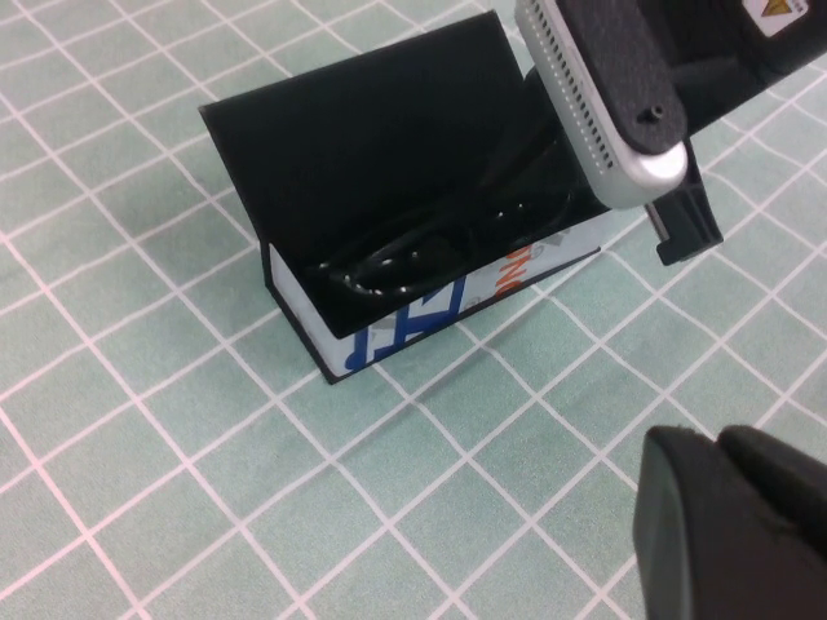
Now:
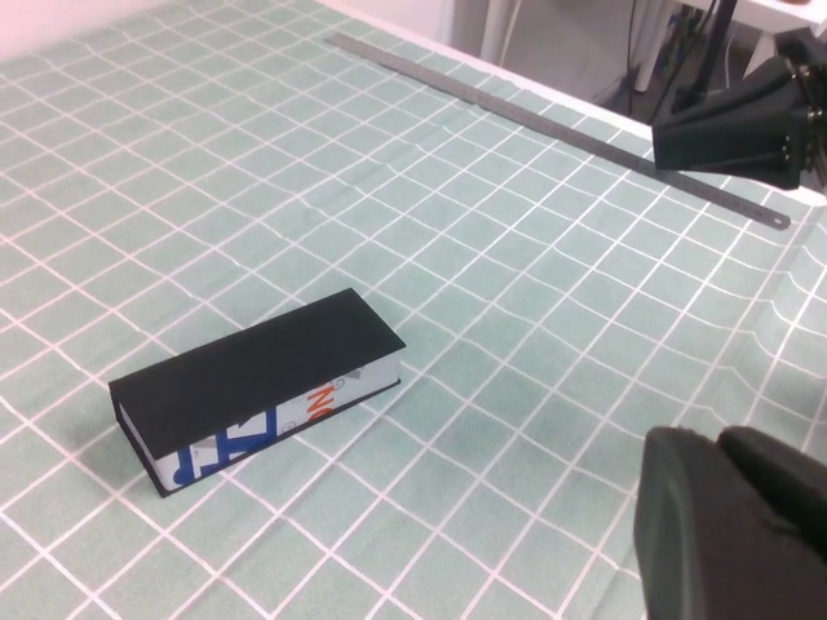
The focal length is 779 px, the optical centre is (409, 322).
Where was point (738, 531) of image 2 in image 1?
on the gripper
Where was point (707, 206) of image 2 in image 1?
out of view
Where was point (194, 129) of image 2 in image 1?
out of view
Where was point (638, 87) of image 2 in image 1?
out of view
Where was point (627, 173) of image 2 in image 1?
out of view
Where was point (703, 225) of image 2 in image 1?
out of view
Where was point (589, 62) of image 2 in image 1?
out of view
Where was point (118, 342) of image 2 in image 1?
hidden
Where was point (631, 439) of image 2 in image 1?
out of view
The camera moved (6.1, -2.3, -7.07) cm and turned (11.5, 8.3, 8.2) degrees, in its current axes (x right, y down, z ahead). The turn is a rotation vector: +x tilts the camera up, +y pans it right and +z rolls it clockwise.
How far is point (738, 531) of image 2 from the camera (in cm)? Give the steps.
Match in image 1: it moves with the camera, so can't triangulate
Estimated depth ≈ 8.0 cm
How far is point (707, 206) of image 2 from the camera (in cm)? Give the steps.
Match in image 1: out of view, so can't triangulate
Estimated depth ≈ 71.7 cm
